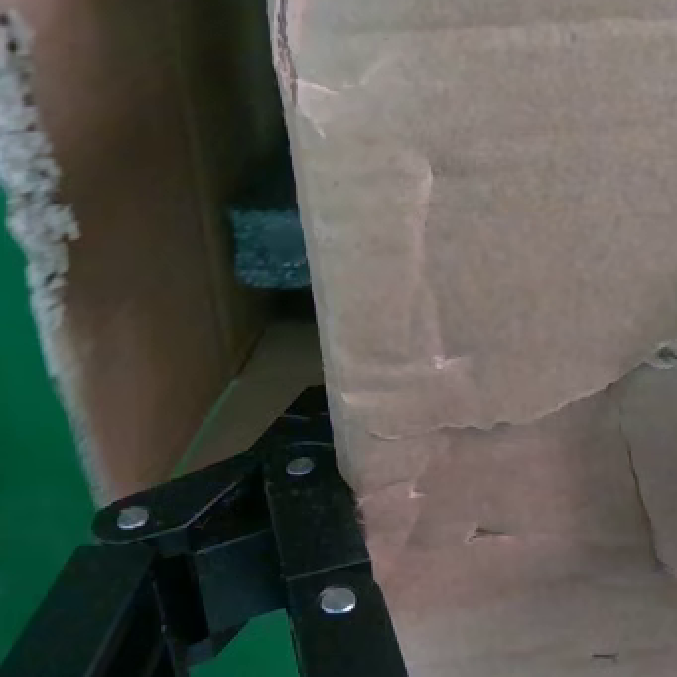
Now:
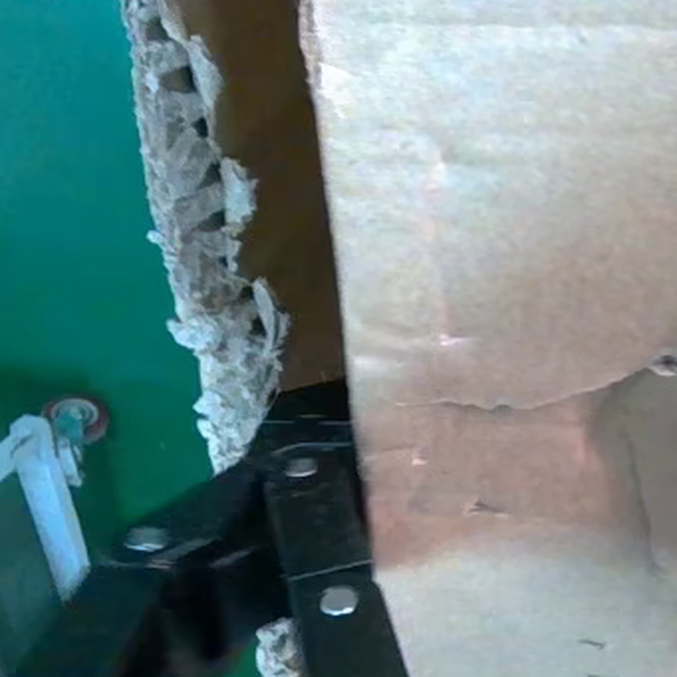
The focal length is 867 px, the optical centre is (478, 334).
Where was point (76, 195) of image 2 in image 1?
out of view
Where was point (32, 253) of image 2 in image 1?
out of view
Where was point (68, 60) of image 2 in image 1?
out of view
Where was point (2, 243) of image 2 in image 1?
out of view
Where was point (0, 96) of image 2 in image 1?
out of view
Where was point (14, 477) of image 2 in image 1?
out of view
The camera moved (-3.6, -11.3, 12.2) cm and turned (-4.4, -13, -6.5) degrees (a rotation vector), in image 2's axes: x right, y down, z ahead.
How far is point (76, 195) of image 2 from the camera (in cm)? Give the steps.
Same point in image 1: out of view, so can't triangulate
Depth ≈ 101.3 cm
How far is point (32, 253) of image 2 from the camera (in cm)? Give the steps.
Same point in image 1: out of view, so can't triangulate
Depth ≈ 108.3 cm
